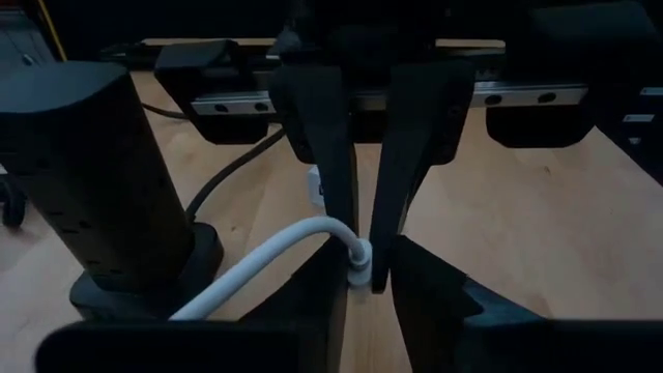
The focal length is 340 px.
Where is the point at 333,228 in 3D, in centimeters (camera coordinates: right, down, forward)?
(0.0, 1.0, 9.1)

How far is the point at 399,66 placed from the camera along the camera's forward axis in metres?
0.120

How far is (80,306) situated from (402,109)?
0.735 ft

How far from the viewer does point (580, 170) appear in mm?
340

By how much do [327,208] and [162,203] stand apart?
123mm

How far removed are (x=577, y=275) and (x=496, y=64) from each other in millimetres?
193

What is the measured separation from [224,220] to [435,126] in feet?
0.730

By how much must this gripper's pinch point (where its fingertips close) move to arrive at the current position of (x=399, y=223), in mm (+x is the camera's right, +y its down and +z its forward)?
(11, -8, 2)

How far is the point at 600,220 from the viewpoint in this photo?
0.285m

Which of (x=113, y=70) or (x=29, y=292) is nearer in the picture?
(x=113, y=70)

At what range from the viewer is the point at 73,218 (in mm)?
163

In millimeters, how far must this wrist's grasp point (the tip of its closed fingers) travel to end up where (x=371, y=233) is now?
5

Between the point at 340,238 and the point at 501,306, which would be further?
the point at 340,238

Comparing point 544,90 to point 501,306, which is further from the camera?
point 544,90

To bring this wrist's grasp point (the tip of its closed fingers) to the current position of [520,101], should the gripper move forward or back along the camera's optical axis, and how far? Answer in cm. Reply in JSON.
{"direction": "forward", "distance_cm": 2.6}

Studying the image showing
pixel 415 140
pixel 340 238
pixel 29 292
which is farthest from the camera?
pixel 29 292

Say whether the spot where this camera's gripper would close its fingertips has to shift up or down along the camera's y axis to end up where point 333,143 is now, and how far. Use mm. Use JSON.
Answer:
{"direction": "up", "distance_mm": 36}

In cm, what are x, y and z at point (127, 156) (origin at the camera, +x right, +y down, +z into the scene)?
(-10.1, -1.6, 16.3)

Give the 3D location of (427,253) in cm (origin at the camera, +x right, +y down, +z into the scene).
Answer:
(2.5, 1.7, 8.8)

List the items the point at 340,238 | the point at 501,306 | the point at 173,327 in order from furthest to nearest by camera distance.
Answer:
1. the point at 340,238
2. the point at 501,306
3. the point at 173,327

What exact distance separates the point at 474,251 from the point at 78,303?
10.84 inches

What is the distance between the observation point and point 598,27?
0.111 meters

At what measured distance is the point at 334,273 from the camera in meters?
0.077

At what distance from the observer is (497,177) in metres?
0.333

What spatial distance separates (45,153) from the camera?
138 mm

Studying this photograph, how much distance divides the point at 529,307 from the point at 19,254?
15.14 inches

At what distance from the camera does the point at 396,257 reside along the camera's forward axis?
0.090 m
